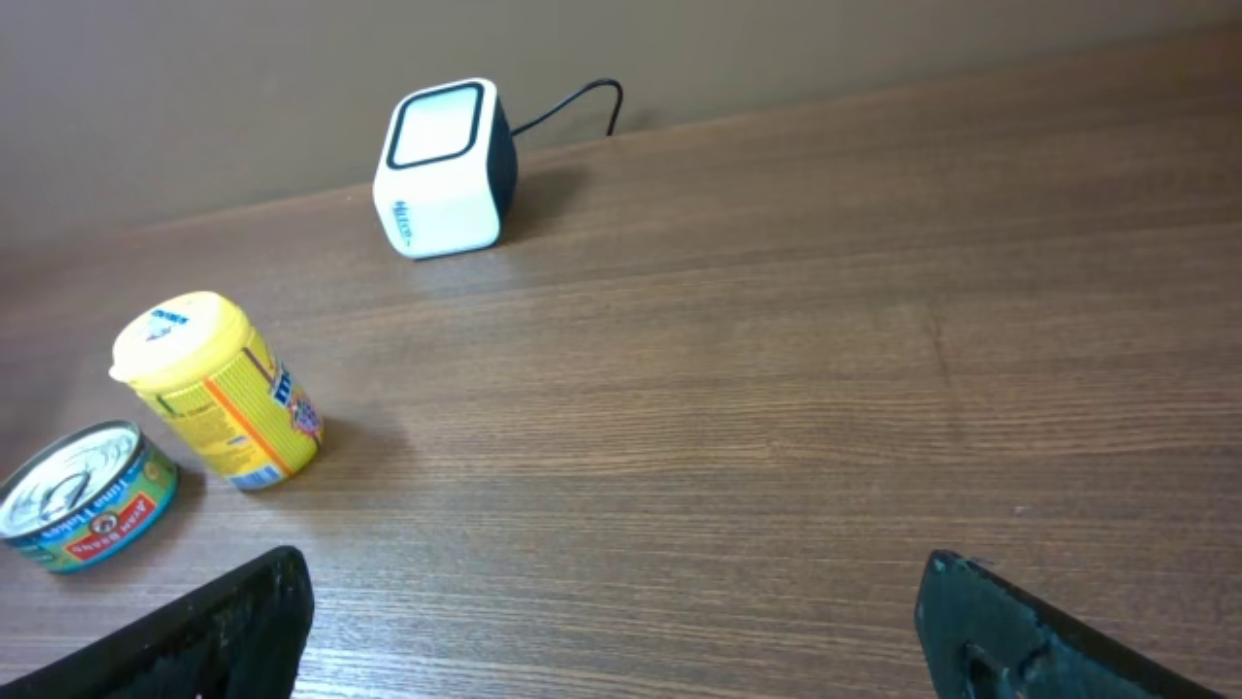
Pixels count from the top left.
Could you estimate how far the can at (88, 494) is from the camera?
I'd estimate 30 centimetres.
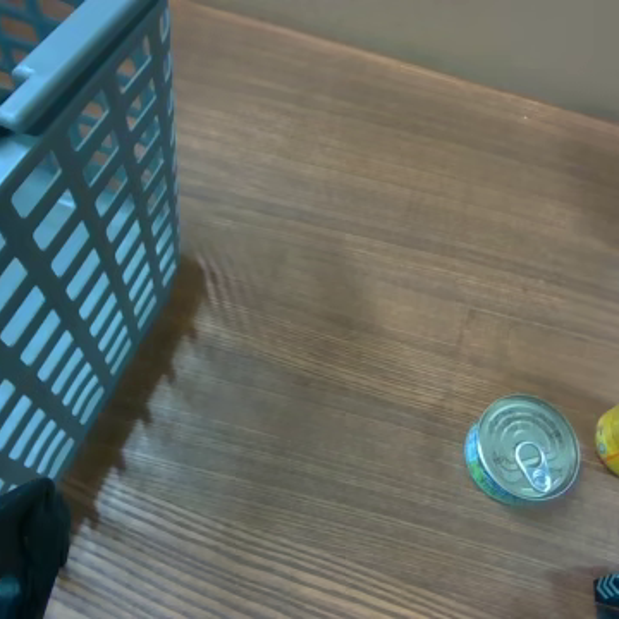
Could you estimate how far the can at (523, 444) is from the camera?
I'd estimate 39 centimetres.
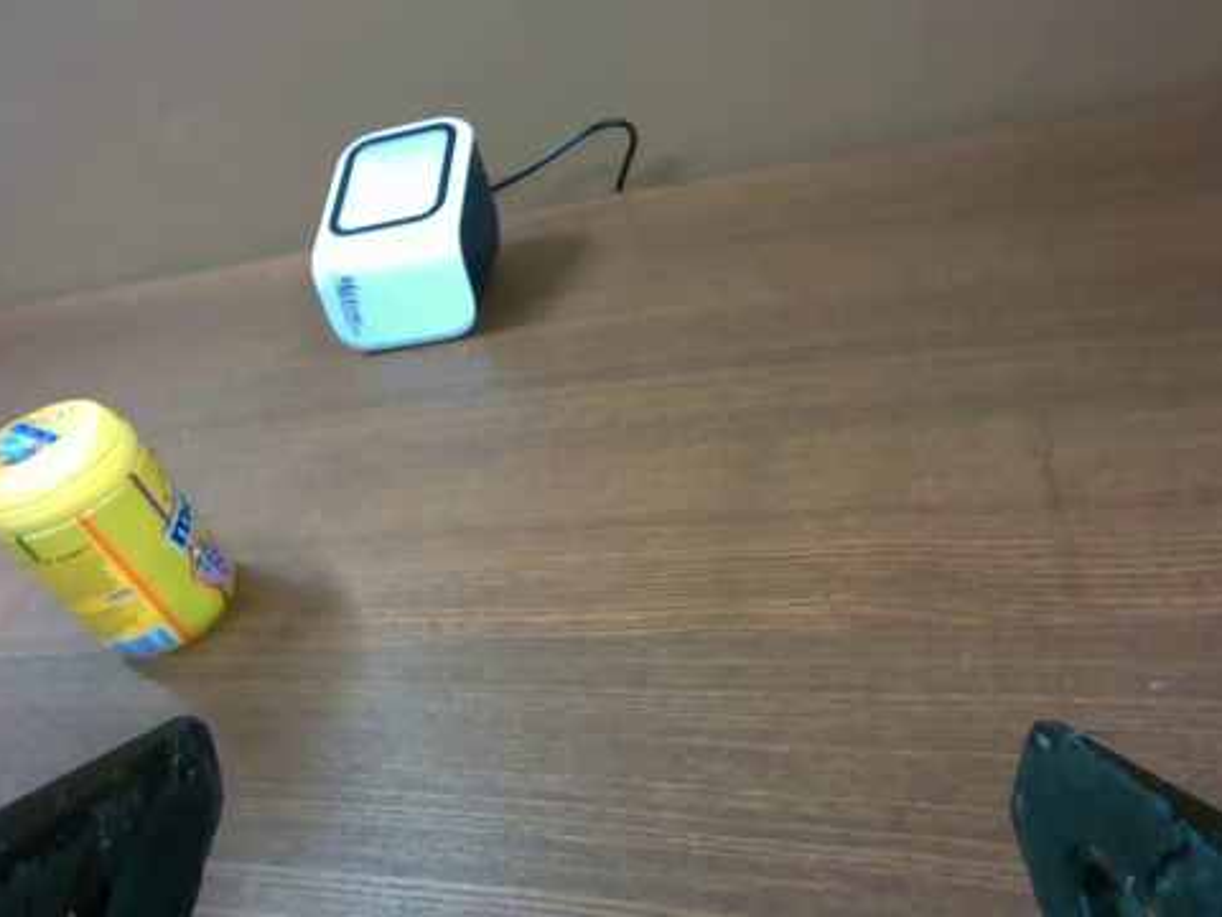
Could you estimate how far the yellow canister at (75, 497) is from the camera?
I'd estimate 28 centimetres.
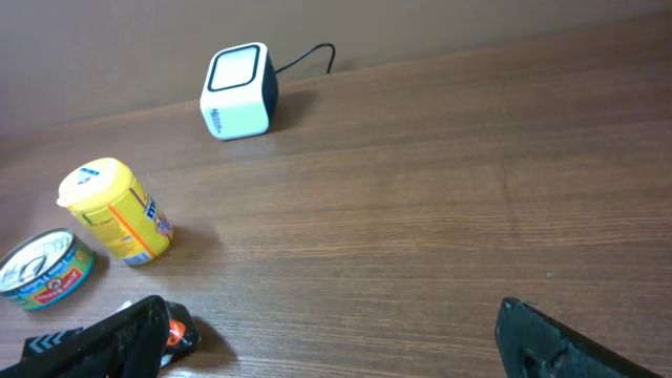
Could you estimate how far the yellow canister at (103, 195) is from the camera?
I'd estimate 27 centimetres.
